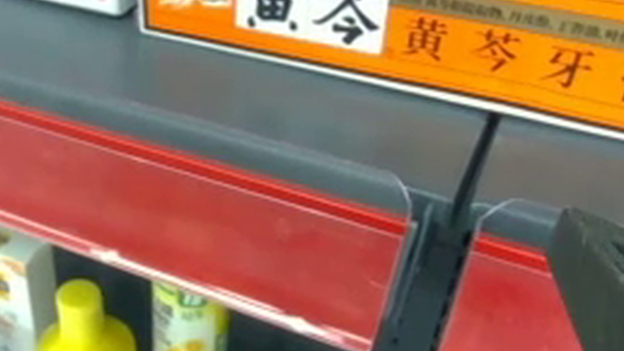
[INFO] the orange box @ (470, 13) z distance from camera: 253 mm
[INFO] the spot at (49, 269) z distance from camera: 603 mm
[INFO] Euclidean the spot at (622, 49)–the orange box @ (470, 13): 42 mm
